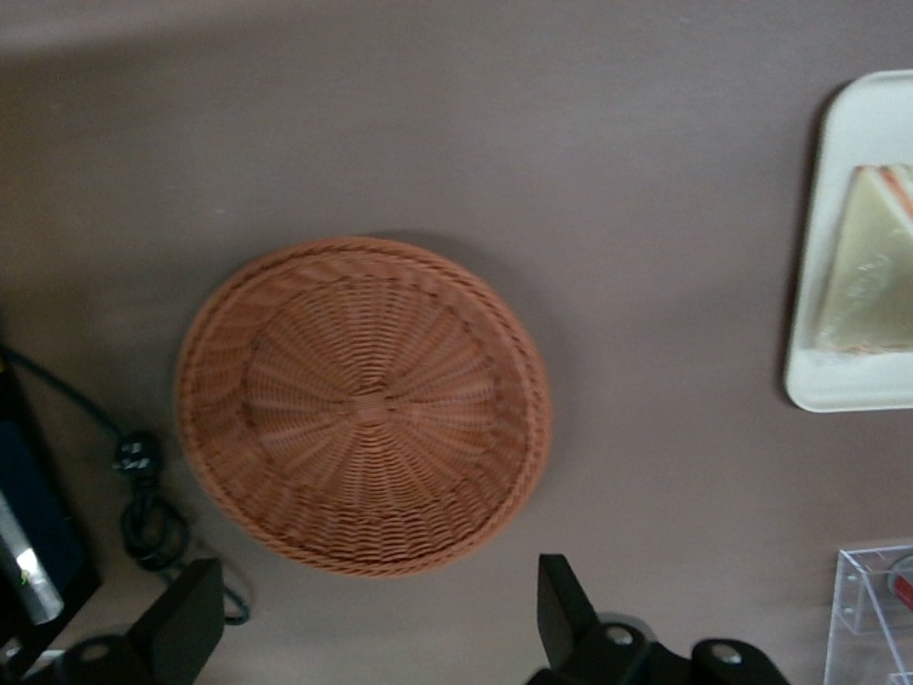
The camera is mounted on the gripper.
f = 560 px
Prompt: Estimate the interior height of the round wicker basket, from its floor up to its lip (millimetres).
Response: 43

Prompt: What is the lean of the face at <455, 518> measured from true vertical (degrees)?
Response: 39

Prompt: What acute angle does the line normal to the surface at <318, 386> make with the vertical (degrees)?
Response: 1

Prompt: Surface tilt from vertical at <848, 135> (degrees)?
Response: 87

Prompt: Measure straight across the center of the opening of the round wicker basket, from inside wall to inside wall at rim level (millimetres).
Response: 273

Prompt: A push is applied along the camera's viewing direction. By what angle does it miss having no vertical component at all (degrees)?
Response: 72

